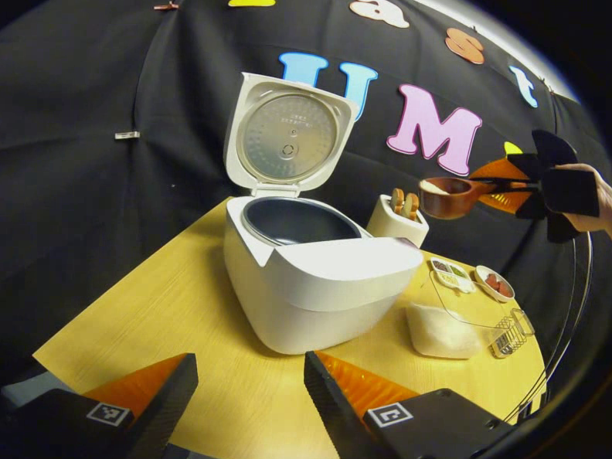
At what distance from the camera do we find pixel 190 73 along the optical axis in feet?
2.055

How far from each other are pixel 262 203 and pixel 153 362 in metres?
0.344

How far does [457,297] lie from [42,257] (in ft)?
3.939

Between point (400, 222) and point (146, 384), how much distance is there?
1.839 ft

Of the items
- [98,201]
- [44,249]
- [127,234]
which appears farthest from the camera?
[127,234]

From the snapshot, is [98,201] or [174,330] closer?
[174,330]

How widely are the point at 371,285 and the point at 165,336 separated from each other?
288 mm

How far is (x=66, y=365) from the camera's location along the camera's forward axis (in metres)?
0.154

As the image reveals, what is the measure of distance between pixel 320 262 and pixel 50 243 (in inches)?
29.36

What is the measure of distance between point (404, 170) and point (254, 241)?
2.203ft

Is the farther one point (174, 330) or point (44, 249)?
point (44, 249)

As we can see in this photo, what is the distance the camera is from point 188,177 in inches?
31.34

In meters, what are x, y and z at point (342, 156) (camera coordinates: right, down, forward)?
(0.130, -0.272, 0.785)

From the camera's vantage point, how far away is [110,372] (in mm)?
186

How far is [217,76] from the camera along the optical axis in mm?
640

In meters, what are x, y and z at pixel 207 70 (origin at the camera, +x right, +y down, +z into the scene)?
(-0.284, -0.622, 0.623)

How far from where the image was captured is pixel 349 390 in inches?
3.70

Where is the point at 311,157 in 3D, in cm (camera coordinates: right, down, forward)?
(1.5, -16.2, 47.4)

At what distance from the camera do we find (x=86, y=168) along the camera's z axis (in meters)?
0.498

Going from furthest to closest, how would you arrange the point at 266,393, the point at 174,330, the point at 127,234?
1. the point at 127,234
2. the point at 174,330
3. the point at 266,393

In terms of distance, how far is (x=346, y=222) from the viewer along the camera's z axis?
45.5 centimetres

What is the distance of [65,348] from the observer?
6.88 inches

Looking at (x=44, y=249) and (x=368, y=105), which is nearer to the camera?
(x=44, y=249)
